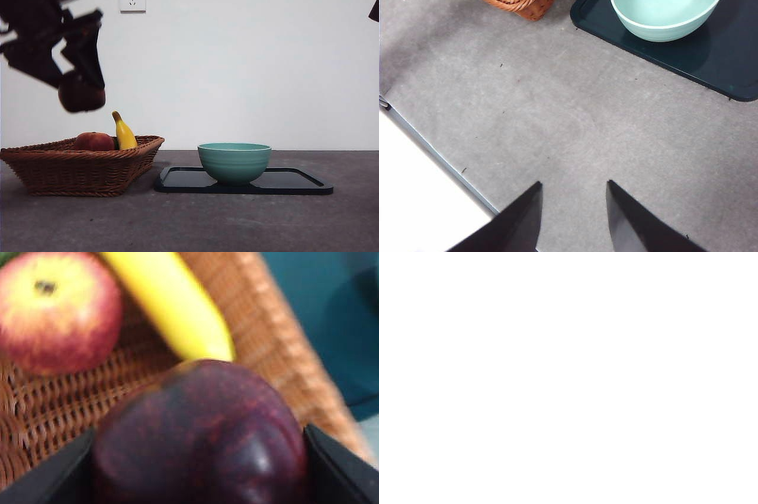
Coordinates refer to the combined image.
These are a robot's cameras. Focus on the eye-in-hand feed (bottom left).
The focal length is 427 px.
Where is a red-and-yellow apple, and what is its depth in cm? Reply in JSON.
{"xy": [56, 308], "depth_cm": 21.4}
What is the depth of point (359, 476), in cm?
9.1
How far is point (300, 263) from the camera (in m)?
0.330
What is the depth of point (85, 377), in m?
0.270
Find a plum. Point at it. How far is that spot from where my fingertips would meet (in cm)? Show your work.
Where the fingertips would meet: at (206, 439), depth ≈ 12.3 cm
Plum: at (201, 462), depth ≈ 9.2 cm
Forward = object depth − fingertip depth = 9.2 − 12.3 = -3.1 cm
Right of the fingertips ≈ -0.1 cm
Down from the fingertips ≈ -0.3 cm
Straight-line distance = √(forward² + right² + down²) = √((-3.1)² + (-0.1)² + (-0.3)²) = 3.1 cm
